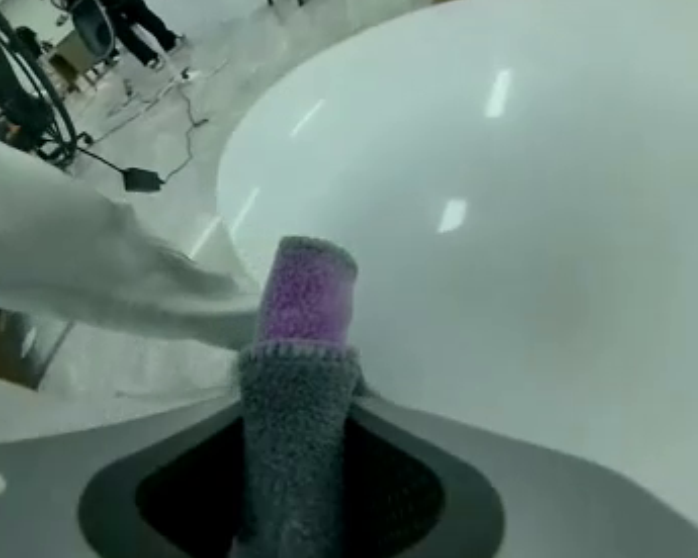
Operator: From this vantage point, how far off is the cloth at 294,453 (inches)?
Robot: 3.2
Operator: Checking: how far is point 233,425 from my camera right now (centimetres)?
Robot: 8.0
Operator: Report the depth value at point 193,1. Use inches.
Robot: 67.2
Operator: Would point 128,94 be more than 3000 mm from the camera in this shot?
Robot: No
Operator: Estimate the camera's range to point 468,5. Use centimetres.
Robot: 22.1
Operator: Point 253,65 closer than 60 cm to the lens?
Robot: No
